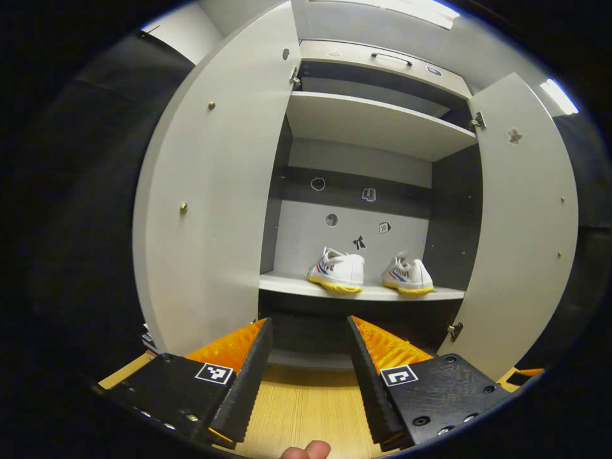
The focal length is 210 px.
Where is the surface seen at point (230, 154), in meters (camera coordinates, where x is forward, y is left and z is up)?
(0.169, 0.071, 0.079)

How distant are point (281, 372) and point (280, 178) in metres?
0.569

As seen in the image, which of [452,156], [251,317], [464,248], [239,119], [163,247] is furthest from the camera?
[452,156]

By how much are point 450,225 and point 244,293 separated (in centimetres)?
49.5

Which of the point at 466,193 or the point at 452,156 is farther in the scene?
the point at 452,156

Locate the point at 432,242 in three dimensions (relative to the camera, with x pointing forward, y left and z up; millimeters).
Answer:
(513, -369, -43)

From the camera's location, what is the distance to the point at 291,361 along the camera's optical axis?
0.348 metres

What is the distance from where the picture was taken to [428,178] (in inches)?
21.56

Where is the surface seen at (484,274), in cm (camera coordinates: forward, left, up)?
(26.2, -32.9, -9.4)

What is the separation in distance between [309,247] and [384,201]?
26.7cm

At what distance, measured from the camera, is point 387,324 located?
52.7 cm

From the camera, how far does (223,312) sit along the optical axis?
193mm

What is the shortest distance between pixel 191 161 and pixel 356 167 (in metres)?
0.513

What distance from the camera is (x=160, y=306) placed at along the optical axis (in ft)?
0.312

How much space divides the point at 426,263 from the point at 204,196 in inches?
23.57

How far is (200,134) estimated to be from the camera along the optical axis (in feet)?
0.376

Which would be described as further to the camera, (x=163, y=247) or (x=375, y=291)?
(x=375, y=291)

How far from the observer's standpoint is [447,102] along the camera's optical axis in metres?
0.330

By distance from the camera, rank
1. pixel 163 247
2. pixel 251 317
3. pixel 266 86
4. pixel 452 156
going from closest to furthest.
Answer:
pixel 163 247 < pixel 266 86 < pixel 251 317 < pixel 452 156

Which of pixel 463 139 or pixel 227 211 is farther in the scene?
pixel 463 139

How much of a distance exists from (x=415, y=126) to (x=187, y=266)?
47.7 centimetres

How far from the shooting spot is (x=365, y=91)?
1.307ft

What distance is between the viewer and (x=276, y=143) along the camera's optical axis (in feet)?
1.018
